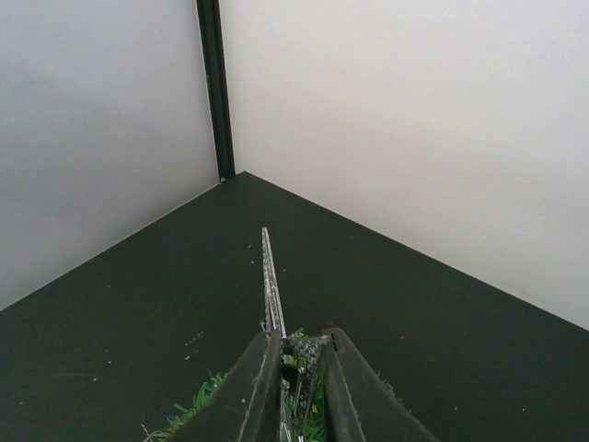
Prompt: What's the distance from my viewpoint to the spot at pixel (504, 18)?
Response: 40.3 cm.

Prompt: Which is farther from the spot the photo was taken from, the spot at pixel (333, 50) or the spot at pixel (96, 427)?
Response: The spot at pixel (333, 50).

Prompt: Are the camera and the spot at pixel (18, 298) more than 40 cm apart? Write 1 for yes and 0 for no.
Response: 1

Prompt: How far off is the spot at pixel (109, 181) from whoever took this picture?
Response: 66.5 cm.

